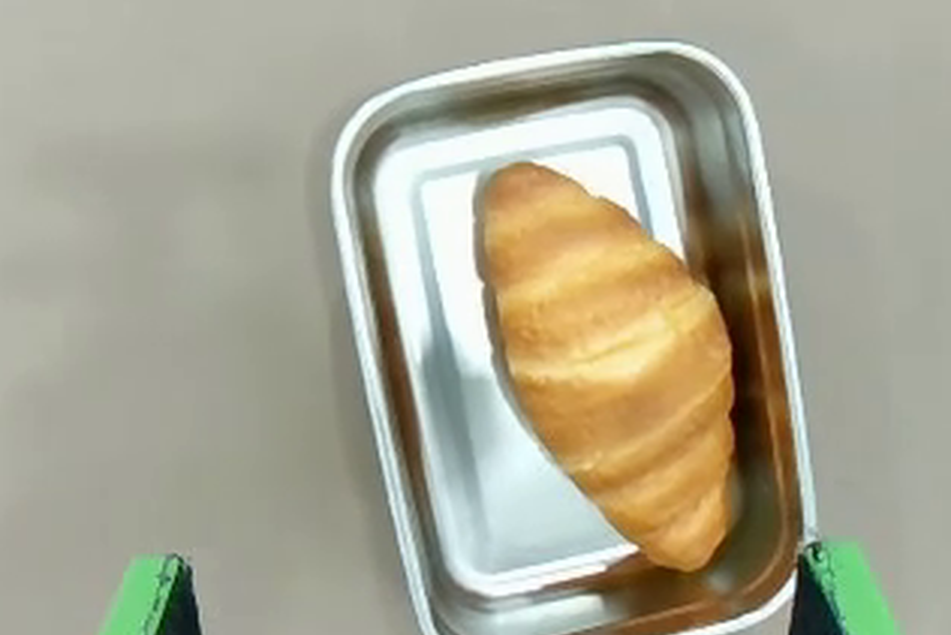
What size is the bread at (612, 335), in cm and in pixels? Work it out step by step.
True size ≈ 12.8 cm
Opposite edges: (579, 183), (663, 562)
Size in pixels = √((663 − 579)² + (562 − 183)²) = 388 px
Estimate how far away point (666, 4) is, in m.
0.365
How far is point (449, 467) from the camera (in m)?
0.370
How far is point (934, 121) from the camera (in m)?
0.376
